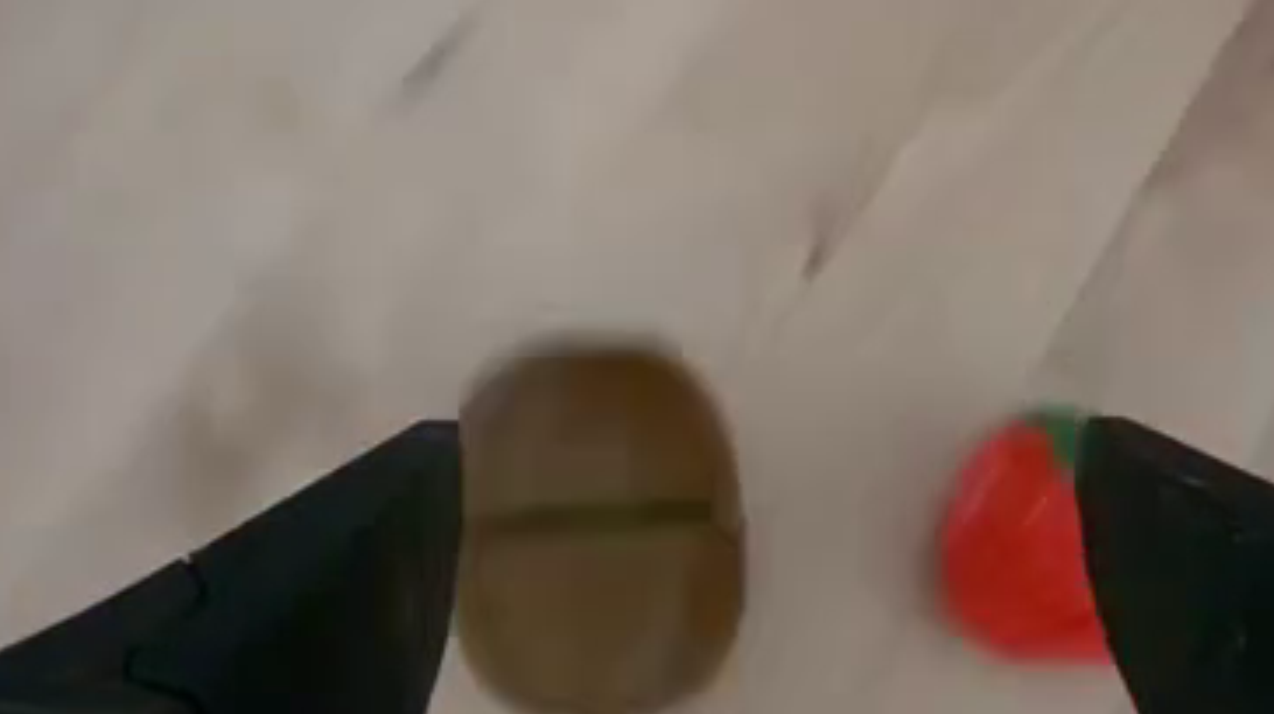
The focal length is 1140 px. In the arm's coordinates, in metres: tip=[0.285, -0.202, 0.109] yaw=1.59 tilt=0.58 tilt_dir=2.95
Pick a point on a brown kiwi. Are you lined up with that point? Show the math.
Brown kiwi: at (600, 586)
Spot straight below the gripper: (639, 491)
Gap right in the picture ≈ -0.006 m
Gap up in the picture ≈ -0.015 m
Picture right, in the arm's axes = (cos(yaw), sin(yaw)) = (cos(1.59), sin(1.59)) = (-0.019, 1.000)
Picture up, in the arm's axes = (-sin(yaw), cos(yaw)) = (-1.000, -0.019)
Move = gap right × picture right + gap up × picture up = -0.006 × (-0.019, 1.000) + (-0.015) × (-1.000, -0.019) = (0.015, -0.006) m
Goal = tip + move = (0.285, -0.202) + (0.015, -0.006) = (0.300, -0.208) m
Length of the move = √(0.015² + (-0.006)²) = 0.016 m
Lined up (within 0.02 m)? 0.016 < 0.02, so yes
